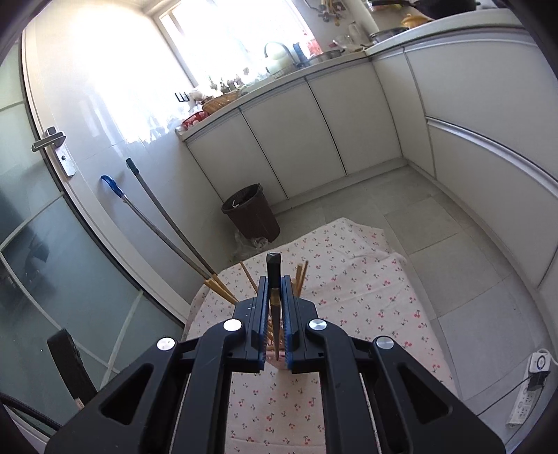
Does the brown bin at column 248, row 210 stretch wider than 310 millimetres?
no
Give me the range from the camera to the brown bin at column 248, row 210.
108.6 centimetres
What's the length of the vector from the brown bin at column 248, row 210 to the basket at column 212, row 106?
70.1 centimetres
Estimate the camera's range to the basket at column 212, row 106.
111.4 centimetres
